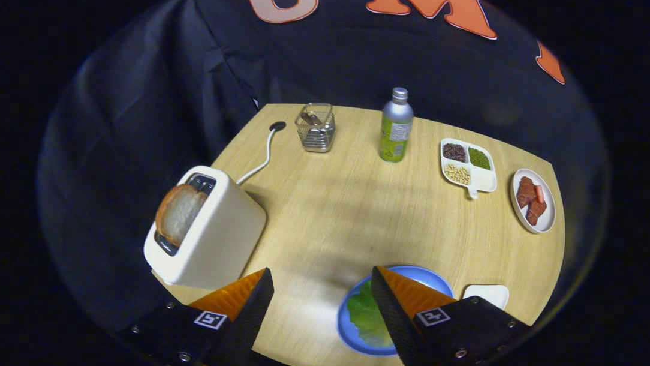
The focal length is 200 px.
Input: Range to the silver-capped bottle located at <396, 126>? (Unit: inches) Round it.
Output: That's 14 in.
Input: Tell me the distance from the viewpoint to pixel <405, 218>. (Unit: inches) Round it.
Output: The depth is 14 in.
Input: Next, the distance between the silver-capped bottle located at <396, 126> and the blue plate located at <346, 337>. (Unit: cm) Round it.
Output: The distance is about 46 cm.
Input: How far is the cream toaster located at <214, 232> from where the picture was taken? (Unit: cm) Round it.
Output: That's 26 cm.
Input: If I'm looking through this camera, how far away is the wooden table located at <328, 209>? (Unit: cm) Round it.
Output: Roughly 41 cm from the viewpoint.
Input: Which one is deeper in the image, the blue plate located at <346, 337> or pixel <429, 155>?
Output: I think pixel <429, 155>.
